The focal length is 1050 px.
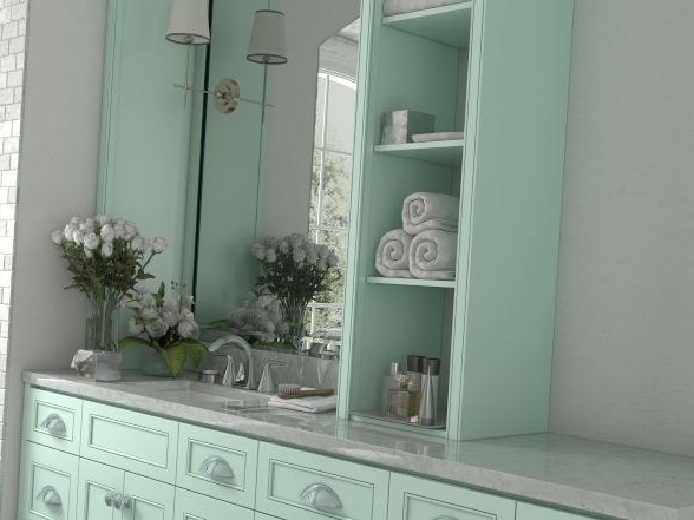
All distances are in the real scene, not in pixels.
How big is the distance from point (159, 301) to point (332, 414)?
118 centimetres

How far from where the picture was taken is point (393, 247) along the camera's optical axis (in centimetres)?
322

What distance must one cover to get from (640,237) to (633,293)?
0.54 ft

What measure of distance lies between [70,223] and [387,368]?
1474mm

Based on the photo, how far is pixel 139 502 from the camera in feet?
11.7

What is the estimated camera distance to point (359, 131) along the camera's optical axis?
10.8 feet

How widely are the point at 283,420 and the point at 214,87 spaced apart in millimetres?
1901

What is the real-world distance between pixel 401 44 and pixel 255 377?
140 centimetres

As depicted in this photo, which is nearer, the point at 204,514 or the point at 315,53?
the point at 204,514

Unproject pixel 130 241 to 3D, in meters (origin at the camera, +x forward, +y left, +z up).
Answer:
(4.09, 0.85, 0.07)

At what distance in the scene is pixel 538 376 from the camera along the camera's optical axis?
322cm

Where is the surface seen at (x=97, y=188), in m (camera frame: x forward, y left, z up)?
(4.37, 1.05, 0.30)

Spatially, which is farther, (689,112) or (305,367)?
(305,367)

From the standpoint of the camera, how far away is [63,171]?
4.27m

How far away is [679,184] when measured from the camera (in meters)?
3.01

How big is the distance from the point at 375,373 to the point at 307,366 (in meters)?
0.72

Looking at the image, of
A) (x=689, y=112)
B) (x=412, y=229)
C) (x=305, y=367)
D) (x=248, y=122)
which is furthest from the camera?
(x=248, y=122)

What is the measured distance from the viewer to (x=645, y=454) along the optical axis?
2.92 m

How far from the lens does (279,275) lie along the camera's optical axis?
419cm

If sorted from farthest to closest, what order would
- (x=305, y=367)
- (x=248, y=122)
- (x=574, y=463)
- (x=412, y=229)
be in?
(x=248, y=122) > (x=305, y=367) > (x=412, y=229) > (x=574, y=463)

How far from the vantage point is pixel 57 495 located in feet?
12.9

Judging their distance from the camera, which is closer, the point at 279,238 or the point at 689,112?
the point at 689,112

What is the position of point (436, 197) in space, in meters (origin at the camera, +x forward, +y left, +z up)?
(3.19, -0.27, 0.19)
